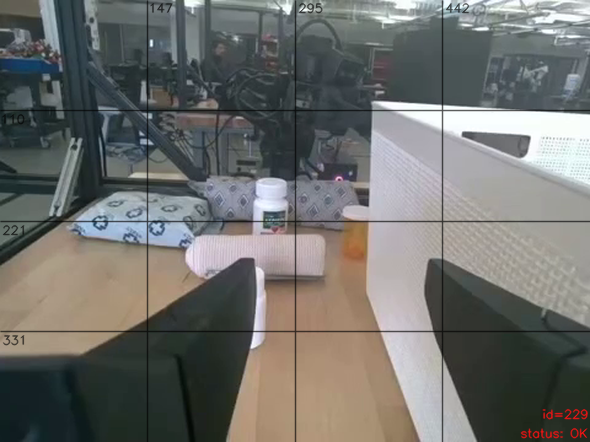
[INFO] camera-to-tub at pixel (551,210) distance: 0.139 metres.
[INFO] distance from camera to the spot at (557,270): 0.134 metres.
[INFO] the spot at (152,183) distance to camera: 0.758 metres.
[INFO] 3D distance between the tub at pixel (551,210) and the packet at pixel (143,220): 0.503 metres.
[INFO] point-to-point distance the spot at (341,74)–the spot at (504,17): 3.551 metres.
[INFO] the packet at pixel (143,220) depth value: 0.546 metres.
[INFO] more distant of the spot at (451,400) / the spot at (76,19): The spot at (76,19).
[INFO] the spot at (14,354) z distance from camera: 0.340 metres.
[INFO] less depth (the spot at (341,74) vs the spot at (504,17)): The spot at (341,74).
